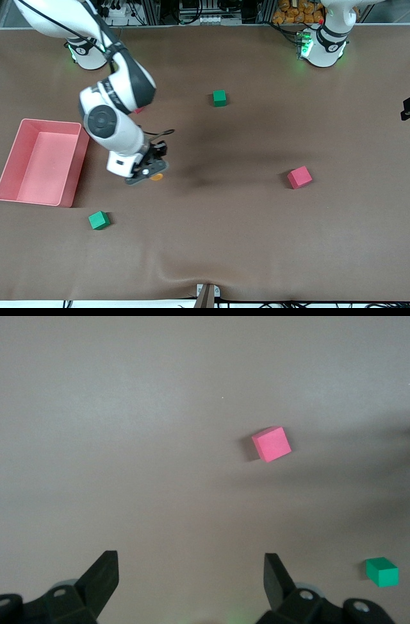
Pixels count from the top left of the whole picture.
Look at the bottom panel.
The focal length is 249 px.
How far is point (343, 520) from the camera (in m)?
0.639
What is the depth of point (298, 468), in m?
0.609
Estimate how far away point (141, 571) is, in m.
0.665
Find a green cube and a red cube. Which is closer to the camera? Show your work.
Green cube: pixel (382, 572), depth ≈ 61.6 cm
Red cube: pixel (270, 443), depth ≈ 53.7 cm
Compare the depths: 53.7 < 61.6
Closer: red cube
